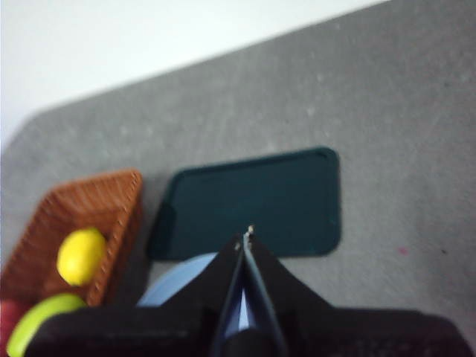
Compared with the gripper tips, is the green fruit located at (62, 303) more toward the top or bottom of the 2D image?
Bottom.
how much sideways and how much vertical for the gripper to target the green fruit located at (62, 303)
Left 0.210 meters; down 0.204 meters.
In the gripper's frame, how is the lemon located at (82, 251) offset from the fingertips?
Left 0.220 meters; down 0.187 meters; forward 0.287 meters.
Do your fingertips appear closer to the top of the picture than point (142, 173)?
No.
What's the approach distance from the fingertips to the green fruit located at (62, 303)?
0.206 meters.
